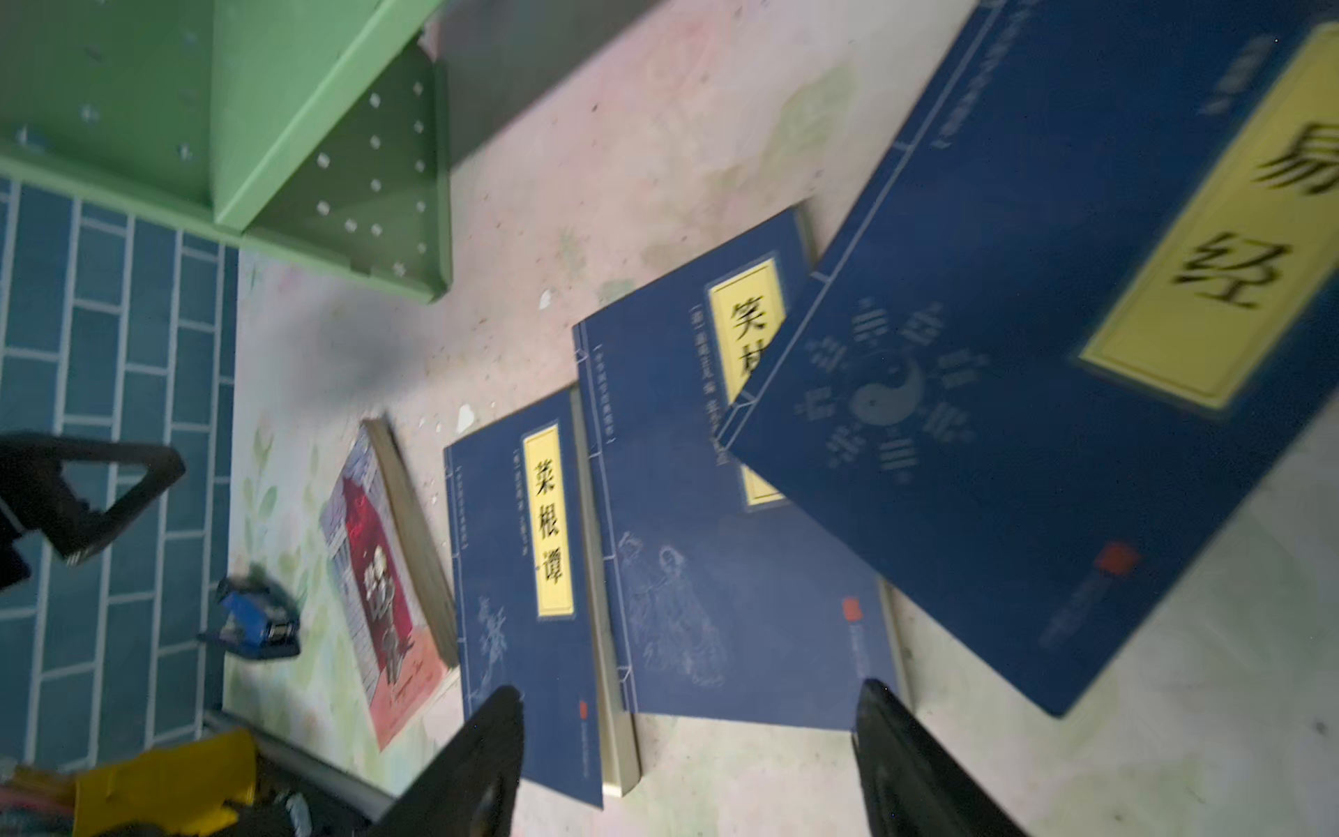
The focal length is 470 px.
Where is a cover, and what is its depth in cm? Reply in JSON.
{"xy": [402, 669], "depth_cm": 33.0}
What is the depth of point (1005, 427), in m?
0.138
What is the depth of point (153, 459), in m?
0.224
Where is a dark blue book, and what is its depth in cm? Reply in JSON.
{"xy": [1048, 364], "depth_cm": 13.5}
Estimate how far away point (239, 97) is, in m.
0.224
